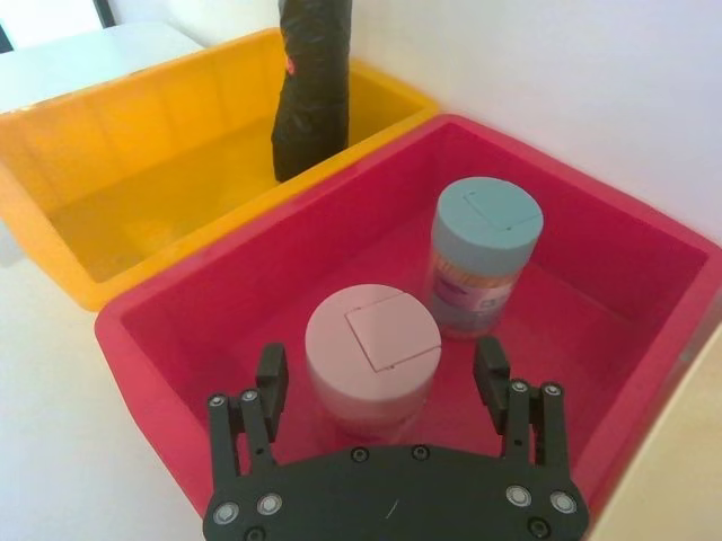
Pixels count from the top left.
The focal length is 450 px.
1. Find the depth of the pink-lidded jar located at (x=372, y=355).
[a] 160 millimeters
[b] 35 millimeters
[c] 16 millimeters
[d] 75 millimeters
a
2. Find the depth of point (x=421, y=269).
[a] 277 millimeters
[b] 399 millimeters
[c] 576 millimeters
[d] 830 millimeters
a
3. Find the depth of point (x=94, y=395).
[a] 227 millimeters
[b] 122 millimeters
a
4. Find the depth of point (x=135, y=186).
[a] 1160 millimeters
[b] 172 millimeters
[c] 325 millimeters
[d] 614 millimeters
c
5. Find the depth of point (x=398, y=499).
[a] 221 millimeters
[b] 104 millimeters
b
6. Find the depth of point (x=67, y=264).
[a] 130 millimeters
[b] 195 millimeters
b
